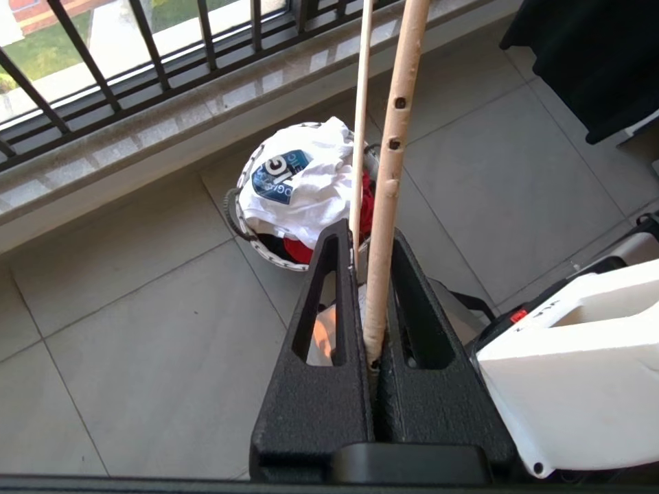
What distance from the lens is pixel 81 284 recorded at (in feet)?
4.25

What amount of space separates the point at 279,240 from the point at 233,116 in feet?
1.27

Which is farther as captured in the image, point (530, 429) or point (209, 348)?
point (209, 348)

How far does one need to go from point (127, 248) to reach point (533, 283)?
131.3 centimetres

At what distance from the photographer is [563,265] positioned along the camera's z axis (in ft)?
5.06

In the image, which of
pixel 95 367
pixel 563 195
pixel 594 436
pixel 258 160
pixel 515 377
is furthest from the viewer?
pixel 563 195

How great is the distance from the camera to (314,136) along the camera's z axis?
1.06m

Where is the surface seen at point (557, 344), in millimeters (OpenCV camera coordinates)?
(181, 77, 359)

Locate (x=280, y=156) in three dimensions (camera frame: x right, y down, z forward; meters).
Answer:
(-0.112, -0.205, 1.018)

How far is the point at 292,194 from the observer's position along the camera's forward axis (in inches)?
39.32

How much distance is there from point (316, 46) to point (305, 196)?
0.53 m

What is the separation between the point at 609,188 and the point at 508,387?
4.969 ft

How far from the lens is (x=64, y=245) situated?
4.288 feet

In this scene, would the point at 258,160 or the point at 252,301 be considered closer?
the point at 258,160

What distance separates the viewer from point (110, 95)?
1030mm

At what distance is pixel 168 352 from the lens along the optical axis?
1.30m

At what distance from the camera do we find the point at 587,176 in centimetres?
163.7
